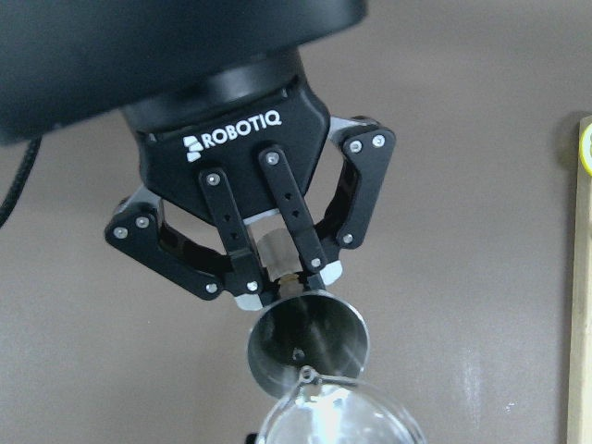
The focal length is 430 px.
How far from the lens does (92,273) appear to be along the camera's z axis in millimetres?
358

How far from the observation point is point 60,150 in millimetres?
358

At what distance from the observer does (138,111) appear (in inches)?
5.69

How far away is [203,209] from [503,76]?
0.330 meters

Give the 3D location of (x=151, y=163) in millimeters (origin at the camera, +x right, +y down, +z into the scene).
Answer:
(-57, -23, 168)

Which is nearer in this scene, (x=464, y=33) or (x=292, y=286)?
(x=292, y=286)

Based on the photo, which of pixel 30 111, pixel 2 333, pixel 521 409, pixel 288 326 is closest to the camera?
pixel 30 111

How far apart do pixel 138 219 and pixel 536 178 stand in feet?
1.160

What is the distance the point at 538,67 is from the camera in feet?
1.276

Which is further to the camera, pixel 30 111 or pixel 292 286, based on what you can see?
pixel 292 286

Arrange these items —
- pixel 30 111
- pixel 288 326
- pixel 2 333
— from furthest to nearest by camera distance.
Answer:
pixel 2 333, pixel 288 326, pixel 30 111

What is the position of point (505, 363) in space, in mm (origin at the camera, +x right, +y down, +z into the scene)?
(186, 128, 381)

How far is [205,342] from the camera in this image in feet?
1.191

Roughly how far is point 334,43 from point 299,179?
24.2cm

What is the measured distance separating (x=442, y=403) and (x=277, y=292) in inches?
9.98

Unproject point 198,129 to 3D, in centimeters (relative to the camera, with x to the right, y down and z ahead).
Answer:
(-3.8, -3.5, 16.5)

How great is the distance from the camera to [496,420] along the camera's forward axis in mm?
379

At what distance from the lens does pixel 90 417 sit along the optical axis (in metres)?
0.355

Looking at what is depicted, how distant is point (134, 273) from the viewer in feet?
1.181

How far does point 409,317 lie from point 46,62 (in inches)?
13.93

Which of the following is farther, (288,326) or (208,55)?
(288,326)

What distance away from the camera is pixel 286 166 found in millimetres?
172

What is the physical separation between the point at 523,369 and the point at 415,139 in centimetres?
22.7
